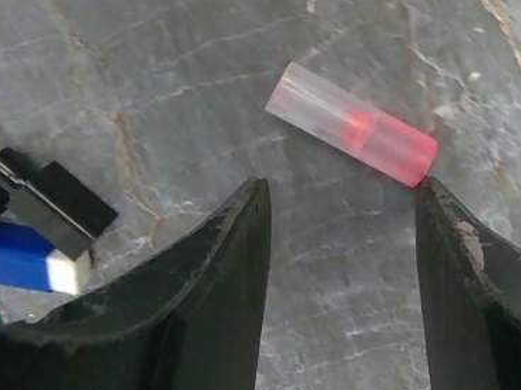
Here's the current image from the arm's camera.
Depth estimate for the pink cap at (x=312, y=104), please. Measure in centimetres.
About 14.4 cm.
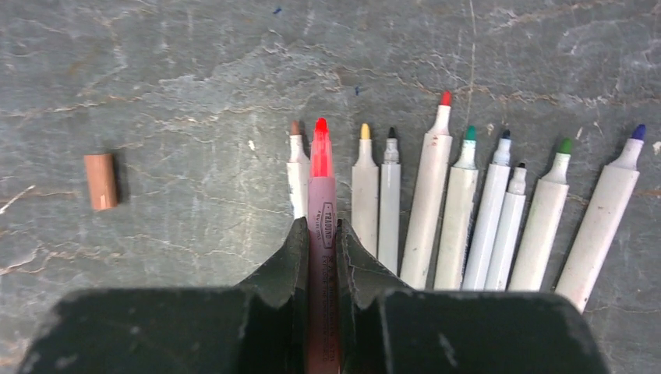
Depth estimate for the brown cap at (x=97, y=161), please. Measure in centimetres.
About 18.1 cm.
